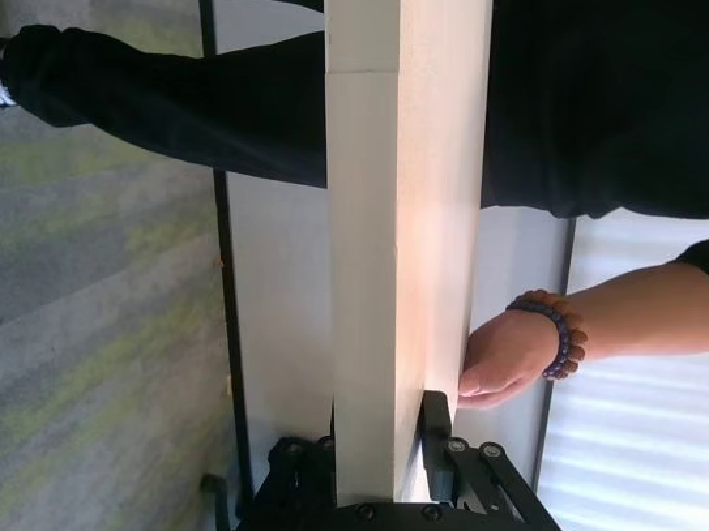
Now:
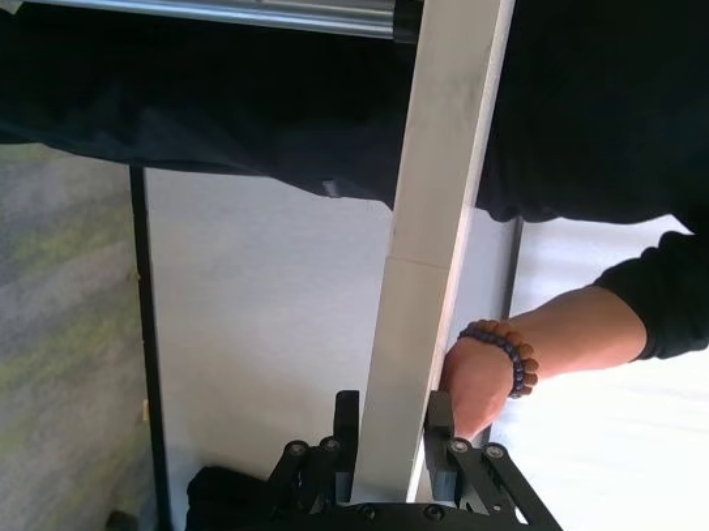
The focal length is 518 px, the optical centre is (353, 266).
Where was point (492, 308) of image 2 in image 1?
[550, 284]
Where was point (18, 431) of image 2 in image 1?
[133, 397]
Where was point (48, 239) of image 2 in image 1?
[152, 231]
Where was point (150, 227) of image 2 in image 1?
[231, 220]
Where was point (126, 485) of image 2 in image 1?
[214, 452]
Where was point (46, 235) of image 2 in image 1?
[150, 228]
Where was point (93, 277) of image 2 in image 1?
[186, 265]
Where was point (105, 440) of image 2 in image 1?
[197, 410]
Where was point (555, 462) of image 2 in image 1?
[614, 433]
